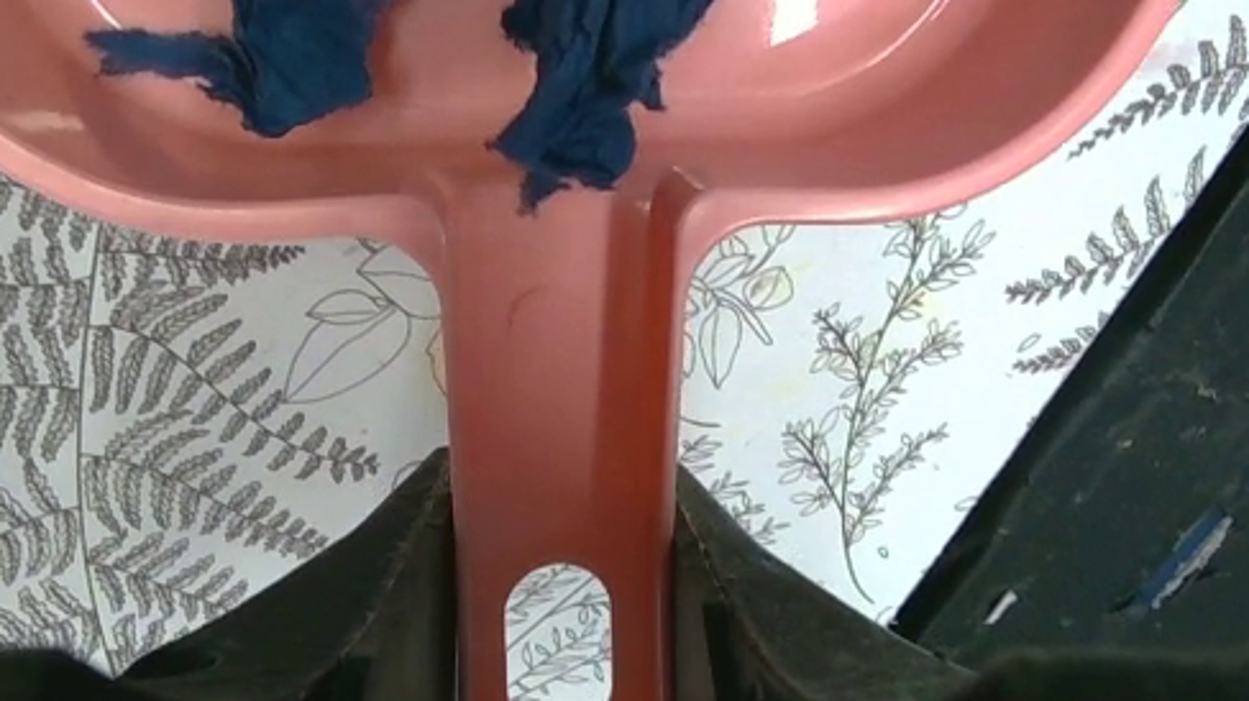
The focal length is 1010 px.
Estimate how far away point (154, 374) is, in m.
0.16
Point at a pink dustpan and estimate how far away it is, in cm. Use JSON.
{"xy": [907, 42], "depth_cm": 13.1}
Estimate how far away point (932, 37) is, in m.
0.13
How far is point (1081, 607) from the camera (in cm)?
26.6
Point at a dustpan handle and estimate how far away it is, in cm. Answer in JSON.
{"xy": [566, 295], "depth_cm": 10.7}
